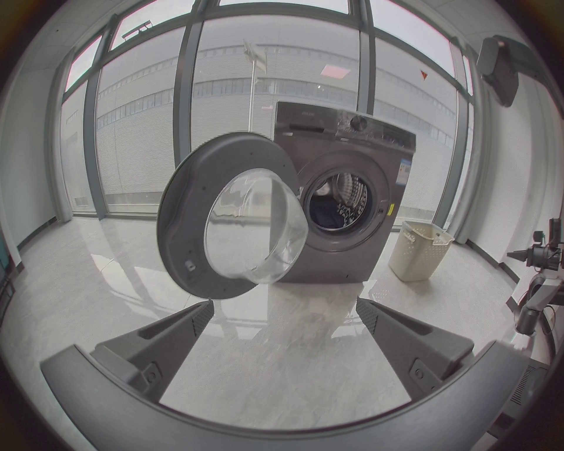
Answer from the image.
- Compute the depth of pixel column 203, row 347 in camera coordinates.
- 17.6 in
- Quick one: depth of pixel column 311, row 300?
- 28.0 in
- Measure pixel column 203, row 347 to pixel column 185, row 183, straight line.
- 23.9 in
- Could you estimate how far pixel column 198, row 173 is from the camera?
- 8.8 in
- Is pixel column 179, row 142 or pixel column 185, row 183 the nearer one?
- Pixel column 185, row 183
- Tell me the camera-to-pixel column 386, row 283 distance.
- 31.9 in
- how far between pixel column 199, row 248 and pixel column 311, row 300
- 25.0 in
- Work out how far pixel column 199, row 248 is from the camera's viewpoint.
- 10.6 in
